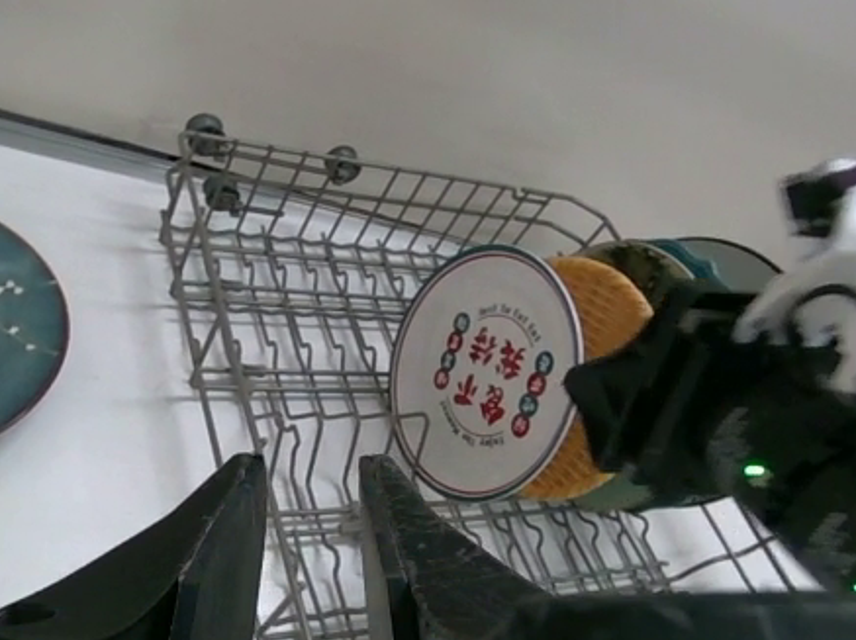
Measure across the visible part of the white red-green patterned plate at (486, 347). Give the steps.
Real size ≈ 17.3 cm
Edge pixels: (467, 499), (503, 247)
Size in pixels = √((503 - 467)² + (499 - 247)²) = 255 px
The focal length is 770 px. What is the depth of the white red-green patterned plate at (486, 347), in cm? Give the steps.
Depth = focal length · real size / size in pixels = 770 · 17.3 / 255 = 52.2 cm
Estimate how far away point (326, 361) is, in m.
0.602
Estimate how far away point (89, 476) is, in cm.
46.7
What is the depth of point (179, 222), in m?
0.629
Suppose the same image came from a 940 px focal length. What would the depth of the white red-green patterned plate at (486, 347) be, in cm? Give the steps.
Depth = focal length · real size / size in pixels = 940 · 17.3 / 255 = 63.8 cm
